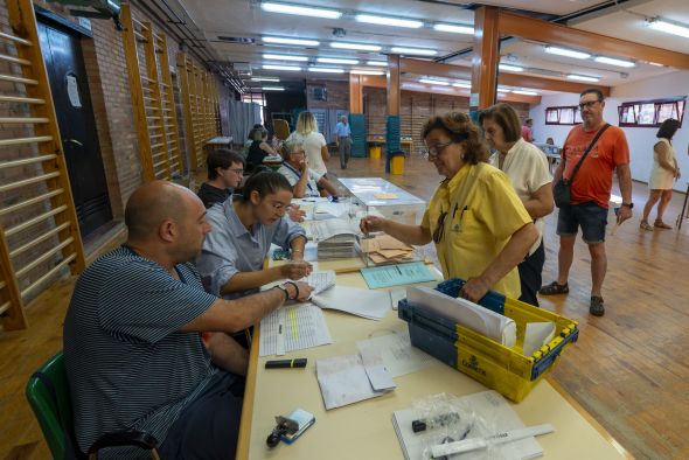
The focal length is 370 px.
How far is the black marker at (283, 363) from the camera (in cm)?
112.4
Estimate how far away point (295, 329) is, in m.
1.32
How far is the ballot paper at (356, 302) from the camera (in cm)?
149.7
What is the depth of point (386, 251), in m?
2.00
